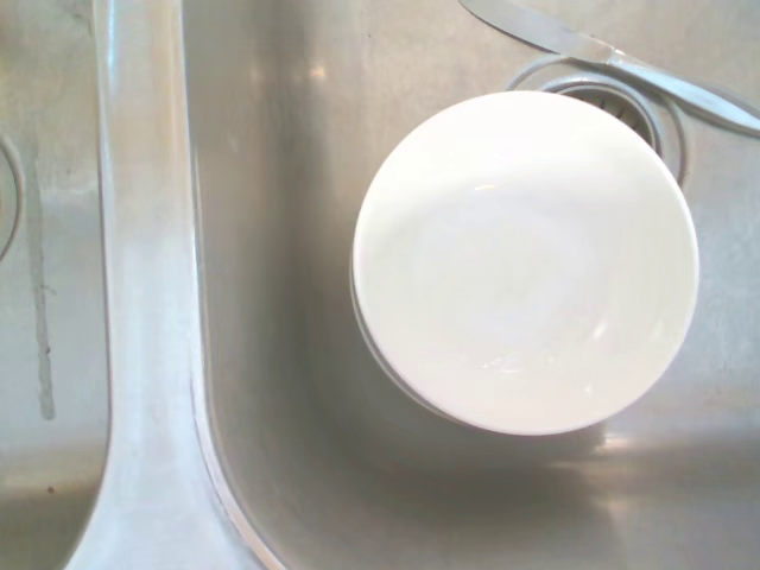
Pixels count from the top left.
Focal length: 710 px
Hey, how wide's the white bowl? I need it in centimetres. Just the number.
14.7
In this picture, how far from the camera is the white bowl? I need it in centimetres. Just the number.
32.3
